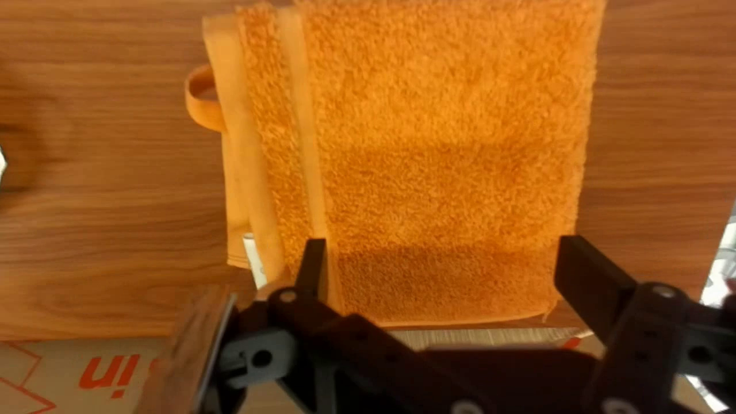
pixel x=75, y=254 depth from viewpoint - 11.0 in
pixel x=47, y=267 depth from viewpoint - 11.1 in
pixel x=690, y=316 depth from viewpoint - 4.4 in
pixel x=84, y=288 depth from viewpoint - 11.4 in
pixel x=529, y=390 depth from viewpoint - 3.3 in
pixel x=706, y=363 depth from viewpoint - 4.5 in
